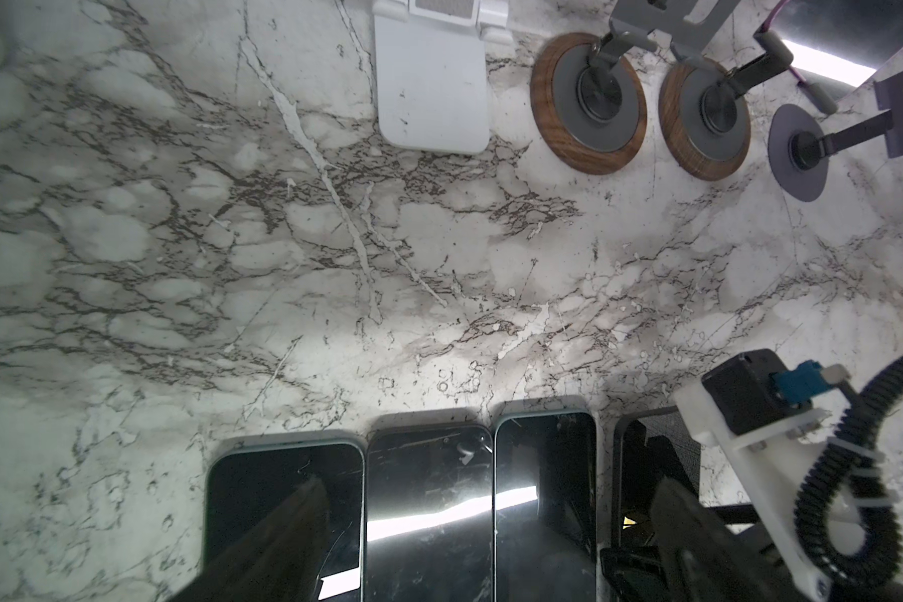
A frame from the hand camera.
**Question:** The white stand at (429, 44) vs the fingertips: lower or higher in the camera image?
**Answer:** higher

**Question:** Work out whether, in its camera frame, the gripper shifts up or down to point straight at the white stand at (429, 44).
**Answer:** up

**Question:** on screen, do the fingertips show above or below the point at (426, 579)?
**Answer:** above

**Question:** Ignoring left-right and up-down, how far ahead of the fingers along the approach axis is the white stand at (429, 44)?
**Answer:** about 0.186 m

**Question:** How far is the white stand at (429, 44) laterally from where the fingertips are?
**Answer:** left: 0.033 m

